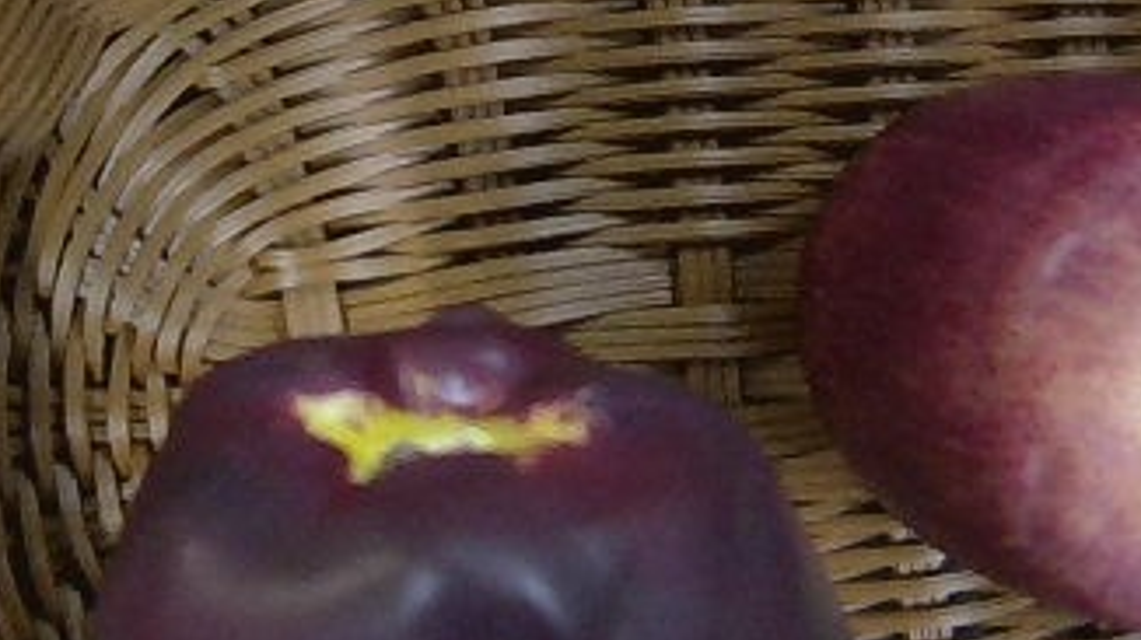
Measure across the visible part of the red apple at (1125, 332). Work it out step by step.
True span ≈ 6.9 cm
Edges: (1125, 75), (1125, 624)
Span in the image = 624 - 75 = 549 px
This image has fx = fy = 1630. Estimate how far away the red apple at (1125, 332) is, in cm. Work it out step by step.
Distance = focal length * true span / span in the image = 1630 * 6.9 / 549 = 20.5 cm
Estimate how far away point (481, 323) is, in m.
0.187
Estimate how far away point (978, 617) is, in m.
0.262
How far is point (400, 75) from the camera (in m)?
0.241
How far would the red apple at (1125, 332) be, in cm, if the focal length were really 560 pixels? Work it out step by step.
Distance = focal length * true span / span in the image = 560 * 6.9 / 549 = 7.0 cm
